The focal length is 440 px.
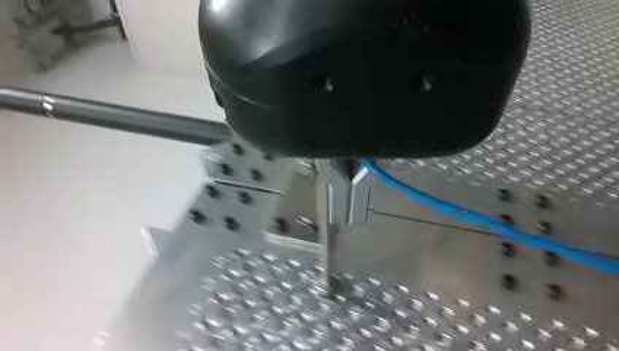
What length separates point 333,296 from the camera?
0.311 metres

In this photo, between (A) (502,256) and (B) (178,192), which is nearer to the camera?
(A) (502,256)

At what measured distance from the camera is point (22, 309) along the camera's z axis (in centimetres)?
108.2

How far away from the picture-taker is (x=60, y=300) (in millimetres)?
1099

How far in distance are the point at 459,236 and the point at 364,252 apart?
0.253 ft

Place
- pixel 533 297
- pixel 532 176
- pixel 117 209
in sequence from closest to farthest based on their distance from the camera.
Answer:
pixel 533 297 → pixel 532 176 → pixel 117 209

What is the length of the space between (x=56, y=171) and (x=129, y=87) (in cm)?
50.3

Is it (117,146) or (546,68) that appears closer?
(546,68)

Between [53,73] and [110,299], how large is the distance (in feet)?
3.994

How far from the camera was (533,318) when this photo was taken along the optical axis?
0.298 meters

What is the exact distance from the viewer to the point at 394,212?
368 mm

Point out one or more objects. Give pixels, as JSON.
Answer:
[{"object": "thin post", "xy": [324, 244]}, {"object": "blue cable", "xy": [504, 231]}]

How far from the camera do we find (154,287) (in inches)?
12.59

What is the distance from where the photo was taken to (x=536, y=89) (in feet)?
1.636

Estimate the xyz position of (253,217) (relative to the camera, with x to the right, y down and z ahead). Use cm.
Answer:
(-5.0, 2.6, 36.7)

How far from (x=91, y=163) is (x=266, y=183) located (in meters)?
1.264

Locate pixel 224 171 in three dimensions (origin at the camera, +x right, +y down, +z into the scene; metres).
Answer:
(-0.081, -0.012, 0.404)

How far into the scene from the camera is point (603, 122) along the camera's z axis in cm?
45.3
